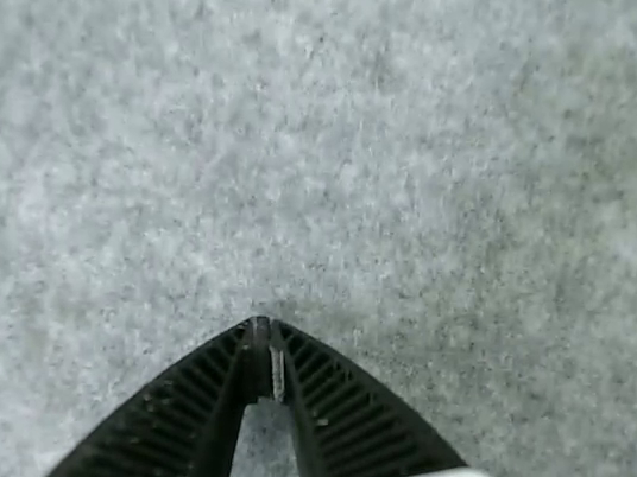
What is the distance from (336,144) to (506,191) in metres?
0.04

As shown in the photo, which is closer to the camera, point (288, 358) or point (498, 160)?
point (288, 358)

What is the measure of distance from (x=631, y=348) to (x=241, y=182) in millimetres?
103

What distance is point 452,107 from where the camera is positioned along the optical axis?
0.14 m

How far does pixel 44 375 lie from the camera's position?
0.417 ft

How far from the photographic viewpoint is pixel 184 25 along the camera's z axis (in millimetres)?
137

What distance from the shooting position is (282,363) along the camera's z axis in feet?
0.37

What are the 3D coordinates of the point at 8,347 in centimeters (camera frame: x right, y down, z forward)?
(-7.5, 2.6, 12.8)

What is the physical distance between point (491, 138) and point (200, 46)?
0.08 metres

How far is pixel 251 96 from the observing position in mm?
136

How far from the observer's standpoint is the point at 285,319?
13.1 cm

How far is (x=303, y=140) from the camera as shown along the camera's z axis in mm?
135

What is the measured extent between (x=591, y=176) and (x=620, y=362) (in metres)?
0.05

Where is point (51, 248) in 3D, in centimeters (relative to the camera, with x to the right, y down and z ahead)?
(-6.6, 0.2, 13.0)

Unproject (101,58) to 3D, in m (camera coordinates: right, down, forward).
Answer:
(-0.055, -0.045, 0.135)

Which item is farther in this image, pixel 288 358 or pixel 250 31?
pixel 250 31

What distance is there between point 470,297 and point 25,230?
4.34 inches

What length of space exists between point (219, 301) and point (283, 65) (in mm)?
61

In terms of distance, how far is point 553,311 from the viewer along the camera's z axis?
0.440 feet

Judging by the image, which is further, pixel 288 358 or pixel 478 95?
pixel 478 95

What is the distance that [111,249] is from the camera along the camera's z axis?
0.429ft
